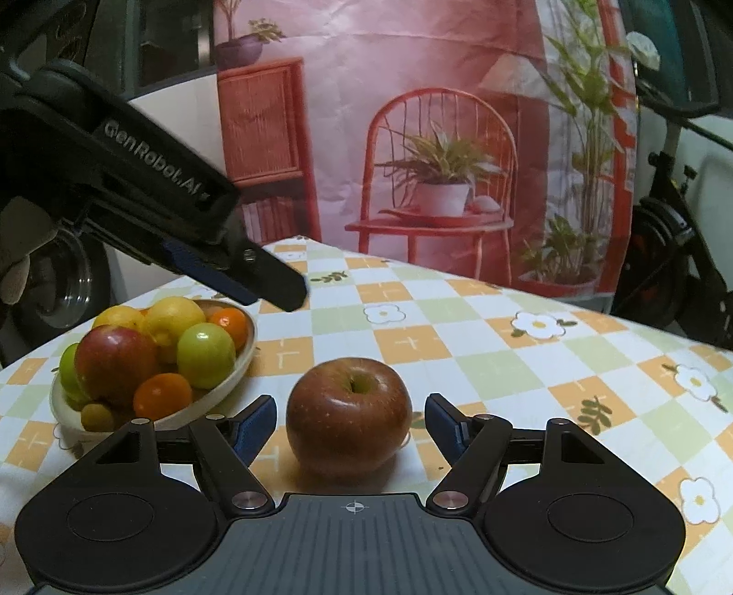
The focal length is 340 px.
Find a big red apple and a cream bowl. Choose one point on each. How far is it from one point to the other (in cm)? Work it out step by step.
Big red apple: at (348, 416), depth ≈ 12.9 cm
Cream bowl: at (220, 396), depth ≈ 21.1 cm
Gap in the image plane ≈ 8.6 cm
Depth gap = 21.1 - 12.9 = 8.2 cm
Straight-line distance = √(gap in the image plane² + depth gap²) = √(8.6² + 8.2²) = 11.9 cm
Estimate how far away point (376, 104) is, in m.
0.686
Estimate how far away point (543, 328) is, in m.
0.294
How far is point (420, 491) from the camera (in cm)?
16.1
